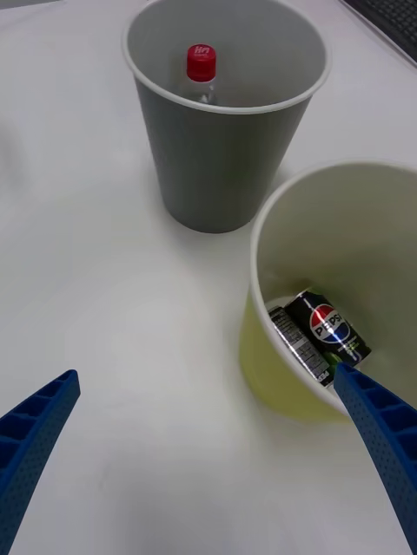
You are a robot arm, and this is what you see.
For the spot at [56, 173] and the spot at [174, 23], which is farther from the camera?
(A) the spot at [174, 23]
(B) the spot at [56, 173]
(B) the spot at [56, 173]
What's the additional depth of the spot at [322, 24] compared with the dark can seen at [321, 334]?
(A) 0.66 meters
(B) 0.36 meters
(B) 0.36 meters
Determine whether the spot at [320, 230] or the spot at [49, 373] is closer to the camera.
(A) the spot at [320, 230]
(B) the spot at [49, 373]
(A) the spot at [320, 230]
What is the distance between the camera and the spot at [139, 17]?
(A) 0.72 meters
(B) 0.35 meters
(B) 0.35 meters
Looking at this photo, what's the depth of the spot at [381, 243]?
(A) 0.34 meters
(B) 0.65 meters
(A) 0.34 meters
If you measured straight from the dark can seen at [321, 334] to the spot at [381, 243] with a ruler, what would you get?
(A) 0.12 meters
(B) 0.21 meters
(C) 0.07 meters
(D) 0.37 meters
(A) 0.12 meters
